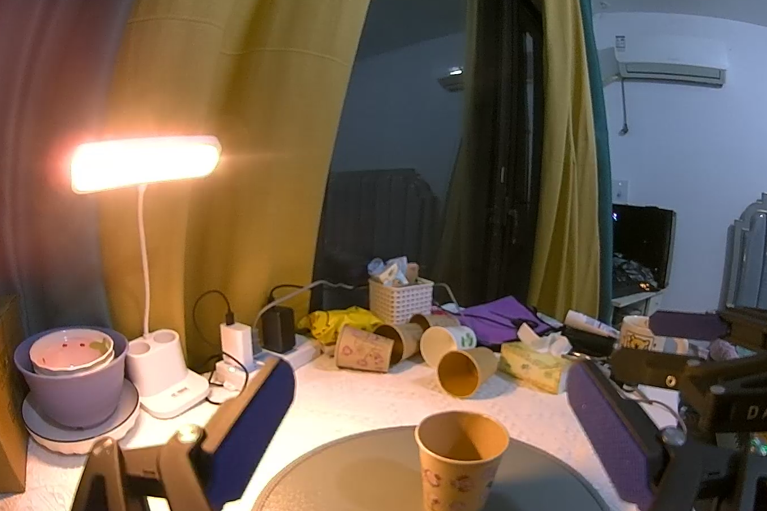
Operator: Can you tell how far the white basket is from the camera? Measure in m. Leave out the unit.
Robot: 0.625
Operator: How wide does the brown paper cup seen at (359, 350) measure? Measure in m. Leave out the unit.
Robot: 0.085
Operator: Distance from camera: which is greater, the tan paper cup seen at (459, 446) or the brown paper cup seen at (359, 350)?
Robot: brown paper cup
